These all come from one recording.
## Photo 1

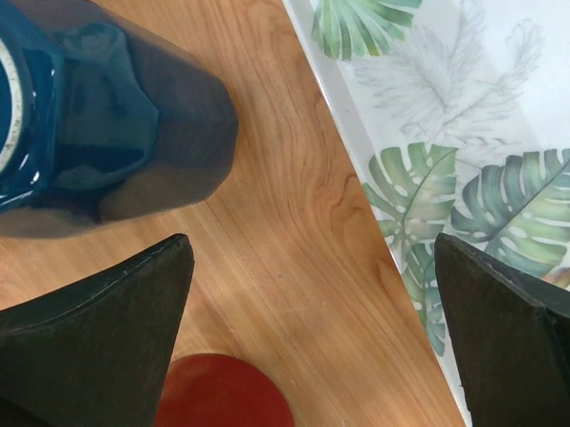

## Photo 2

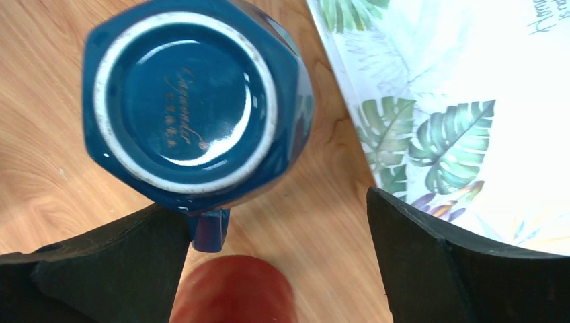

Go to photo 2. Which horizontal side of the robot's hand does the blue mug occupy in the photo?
left
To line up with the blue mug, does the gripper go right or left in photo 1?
left
